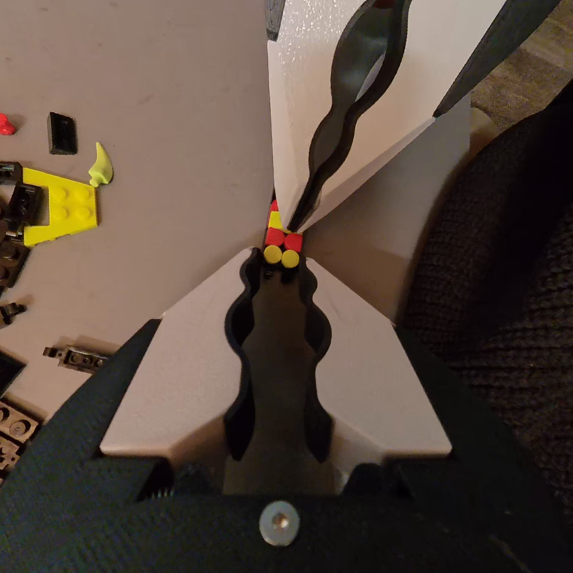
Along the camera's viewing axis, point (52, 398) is 12.1 centimeters out.
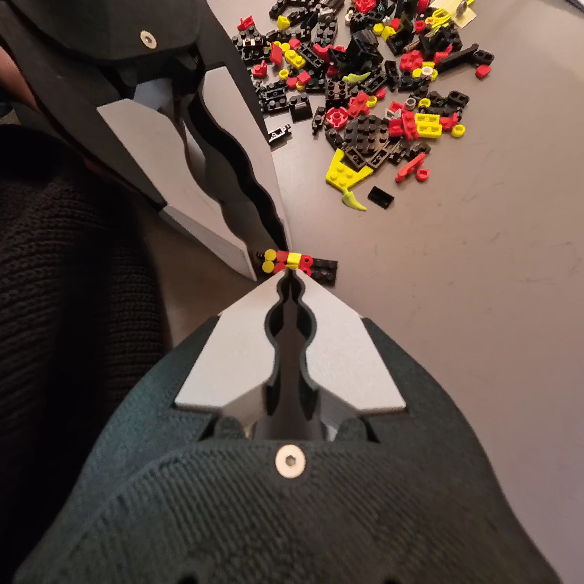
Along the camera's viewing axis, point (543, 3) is 18.6 centimeters out.
